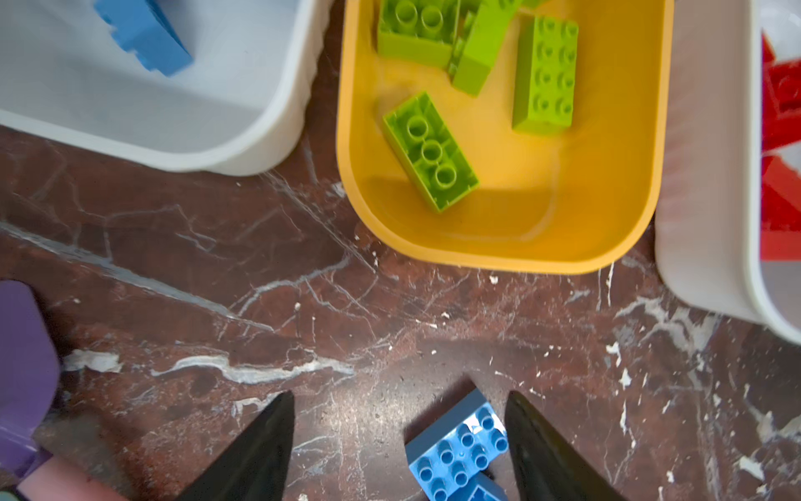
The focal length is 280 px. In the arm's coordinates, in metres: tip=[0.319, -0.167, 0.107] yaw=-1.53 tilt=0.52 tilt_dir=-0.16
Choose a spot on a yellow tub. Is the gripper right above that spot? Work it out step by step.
Yellow tub: at (499, 260)
Going straight down, the gripper lands at: (380, 334)
Offset right in the image ≈ 0.053 m
Offset up in the image ≈ 0.048 m
Image right, in the arm's axes = (cos(yaw), sin(yaw)) = (cos(-1.53), sin(-1.53)) = (0.041, -0.999)
Image up, in the arm's axes = (-sin(yaw), cos(yaw)) = (0.999, 0.041)
Move = offset right × image right + offset up × image up = 0.053 × (0.041, -0.999) + 0.048 × (0.999, 0.041) = (0.050, -0.051) m
Goal = tip + move = (0.319, -0.167) + (0.050, -0.051) = (0.369, -0.218) m
Length of the move = √(0.050² + (-0.051)²) = 0.071 m
Lined up (within 0.02 m)? 0.071 ≥ 0.02, so no
